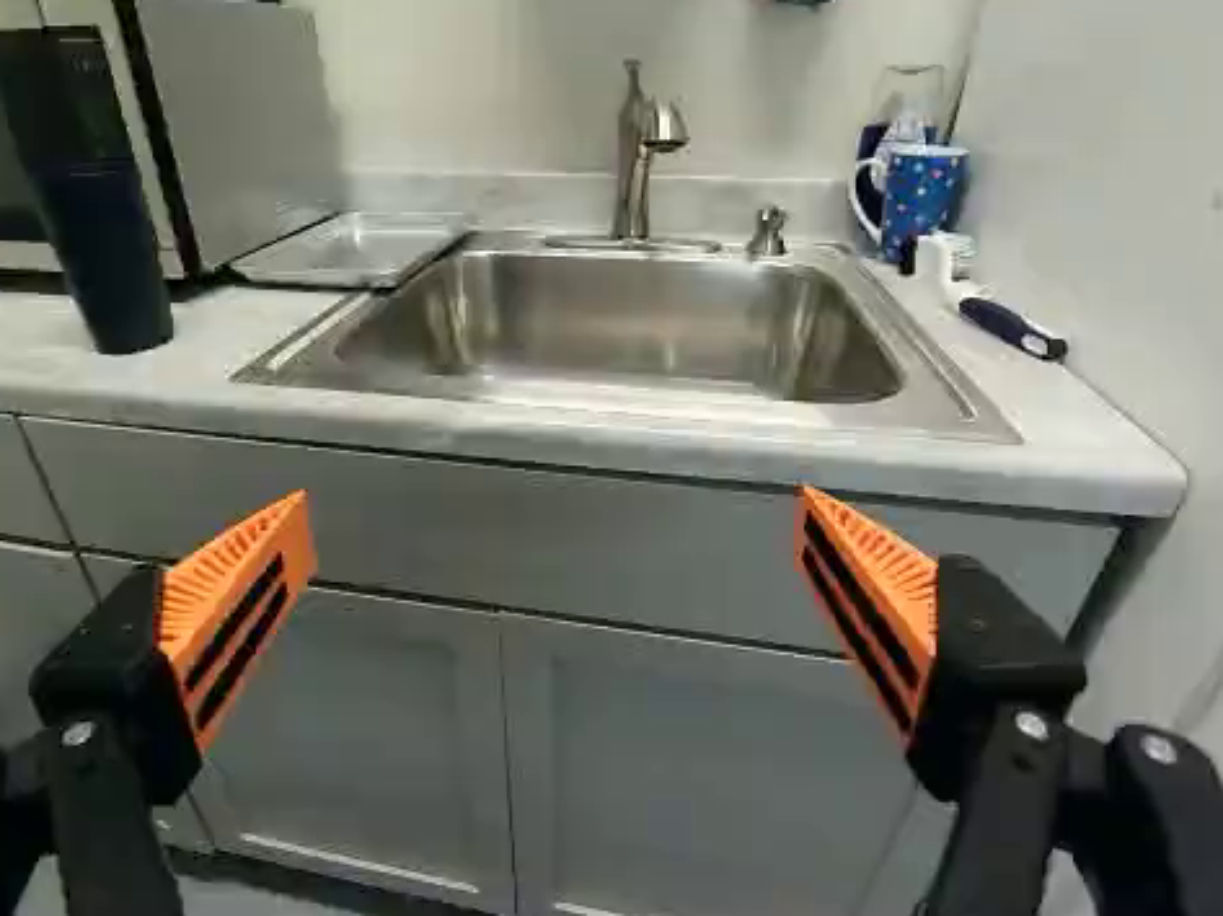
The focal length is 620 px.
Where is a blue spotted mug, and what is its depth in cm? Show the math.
Location: (919, 177)
Endpoints: (886, 146), (940, 229)
Apparent size = √((940 - 886)² + (229 - 146)²) = 99 px
Real size ≈ 12.5 cm
Distance from the camera = focal length × real size / apparent size = 620 × 12.5 / 99 = 78.3 cm
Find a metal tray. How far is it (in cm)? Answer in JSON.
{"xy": [355, 252], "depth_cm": 93.5}
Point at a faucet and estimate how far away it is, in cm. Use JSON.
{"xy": [665, 122], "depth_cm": 66.6}
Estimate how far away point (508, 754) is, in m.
0.664
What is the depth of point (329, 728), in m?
0.706
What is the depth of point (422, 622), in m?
0.585
